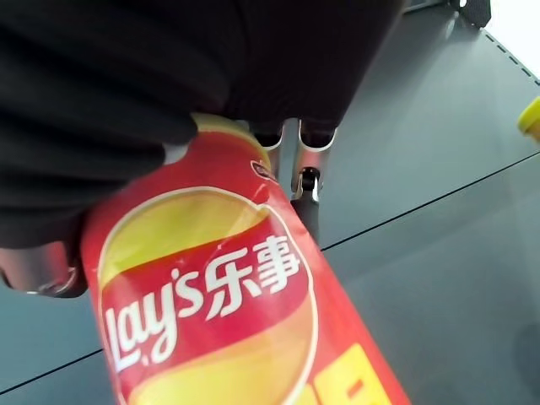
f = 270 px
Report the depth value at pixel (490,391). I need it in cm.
Approximately 20.0 cm.
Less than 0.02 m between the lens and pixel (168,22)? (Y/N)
N.
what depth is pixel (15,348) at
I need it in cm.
Around 23.7 cm.
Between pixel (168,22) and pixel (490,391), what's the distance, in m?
Estimated: 0.298 m.
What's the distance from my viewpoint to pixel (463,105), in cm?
Roughly 29.9 cm from the viewpoint.
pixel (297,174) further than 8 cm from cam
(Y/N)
Y.
